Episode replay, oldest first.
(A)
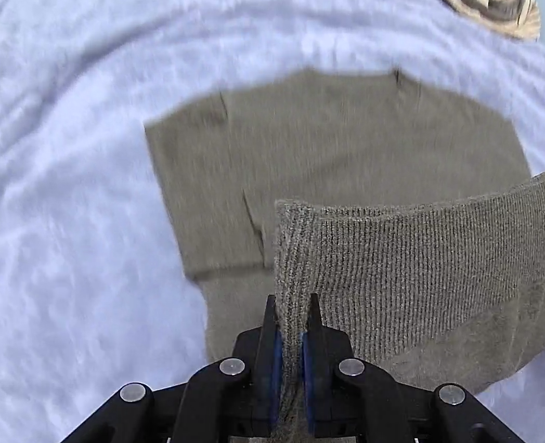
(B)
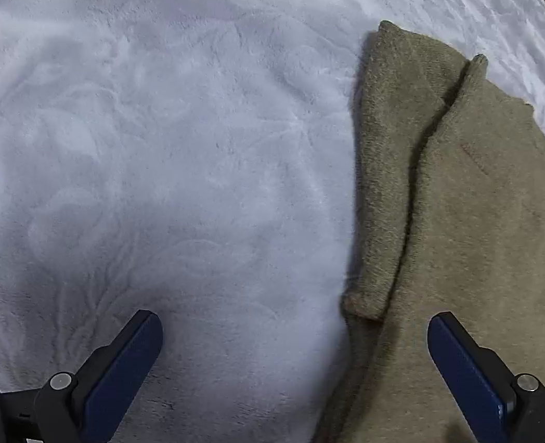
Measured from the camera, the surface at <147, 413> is 0.11 meters away.
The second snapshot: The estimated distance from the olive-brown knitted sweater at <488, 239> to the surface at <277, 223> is 0.15 meters.
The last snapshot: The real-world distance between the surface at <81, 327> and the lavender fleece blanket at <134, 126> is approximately 0.09 meters.
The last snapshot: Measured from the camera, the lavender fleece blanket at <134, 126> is 0.13 meters away.
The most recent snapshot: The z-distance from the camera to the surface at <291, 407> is 0.13 meters.
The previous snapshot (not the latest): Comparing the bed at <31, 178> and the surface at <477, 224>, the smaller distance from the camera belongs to the surface at <477, 224>.
